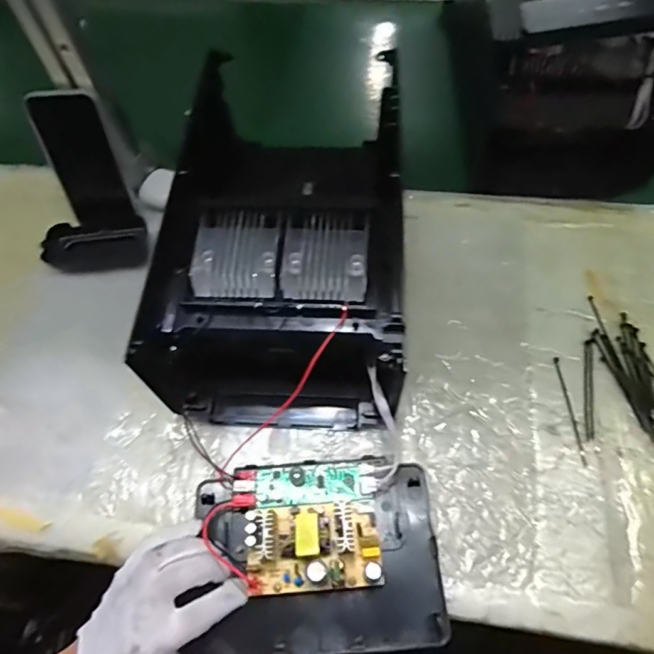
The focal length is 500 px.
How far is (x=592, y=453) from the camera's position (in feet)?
1.390

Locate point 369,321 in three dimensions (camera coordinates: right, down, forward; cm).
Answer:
(3.3, -0.4, 38.8)

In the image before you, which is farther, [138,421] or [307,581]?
[138,421]

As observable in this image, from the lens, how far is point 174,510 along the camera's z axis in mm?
421

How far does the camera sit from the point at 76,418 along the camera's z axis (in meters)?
0.469

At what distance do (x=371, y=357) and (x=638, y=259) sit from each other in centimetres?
30.6

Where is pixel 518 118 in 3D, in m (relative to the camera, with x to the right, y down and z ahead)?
(0.208, -0.226, 0.537)

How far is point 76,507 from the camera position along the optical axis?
1.386 feet

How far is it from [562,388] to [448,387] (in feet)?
0.330

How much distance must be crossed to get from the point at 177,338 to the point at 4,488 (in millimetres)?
212

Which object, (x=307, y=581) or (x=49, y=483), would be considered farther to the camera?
(x=49, y=483)

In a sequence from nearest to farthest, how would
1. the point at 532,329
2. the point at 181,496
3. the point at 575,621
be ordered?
the point at 575,621
the point at 181,496
the point at 532,329

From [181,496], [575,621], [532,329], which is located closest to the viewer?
[575,621]

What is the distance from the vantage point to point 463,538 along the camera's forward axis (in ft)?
1.314

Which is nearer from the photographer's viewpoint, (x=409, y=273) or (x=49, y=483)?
(x=49, y=483)

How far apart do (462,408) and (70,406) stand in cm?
36.6

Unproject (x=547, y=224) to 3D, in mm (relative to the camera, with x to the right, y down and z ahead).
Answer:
(242, -112, 545)

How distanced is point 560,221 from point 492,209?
0.074 metres

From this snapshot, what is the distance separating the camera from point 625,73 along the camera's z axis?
0.506 metres

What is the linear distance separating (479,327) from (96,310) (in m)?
0.397

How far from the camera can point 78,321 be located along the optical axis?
20.84 inches

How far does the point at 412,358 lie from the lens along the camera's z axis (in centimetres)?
48.2

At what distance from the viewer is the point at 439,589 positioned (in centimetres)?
37.2
